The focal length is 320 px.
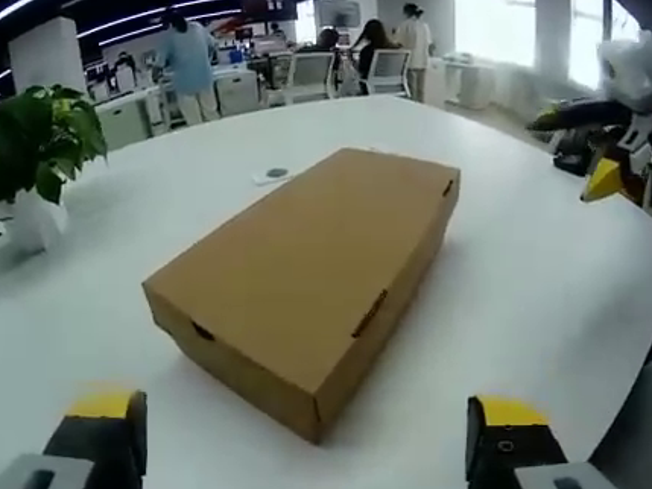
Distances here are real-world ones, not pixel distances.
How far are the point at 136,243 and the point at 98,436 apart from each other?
41.8cm

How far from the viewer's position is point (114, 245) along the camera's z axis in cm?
41.3

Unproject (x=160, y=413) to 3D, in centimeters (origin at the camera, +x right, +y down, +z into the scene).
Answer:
(-13.5, 14.0, 21.2)

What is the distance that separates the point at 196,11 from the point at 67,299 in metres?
6.354

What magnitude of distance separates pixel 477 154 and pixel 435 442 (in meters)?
0.624

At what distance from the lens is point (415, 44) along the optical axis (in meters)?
2.749

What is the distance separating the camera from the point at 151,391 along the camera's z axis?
228 millimetres

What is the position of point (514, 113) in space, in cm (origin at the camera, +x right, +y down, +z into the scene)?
(279.5, -193.0, 384.1)

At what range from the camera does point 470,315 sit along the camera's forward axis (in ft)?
0.945

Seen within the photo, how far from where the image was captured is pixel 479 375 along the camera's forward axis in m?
0.233

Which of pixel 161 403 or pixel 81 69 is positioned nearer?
pixel 161 403

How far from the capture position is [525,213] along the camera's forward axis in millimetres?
440

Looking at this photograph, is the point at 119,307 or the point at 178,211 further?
the point at 178,211

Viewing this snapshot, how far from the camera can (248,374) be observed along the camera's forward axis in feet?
0.576

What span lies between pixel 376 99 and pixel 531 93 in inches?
156.12

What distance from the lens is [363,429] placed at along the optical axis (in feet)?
0.677

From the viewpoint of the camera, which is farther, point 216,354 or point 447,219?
point 447,219
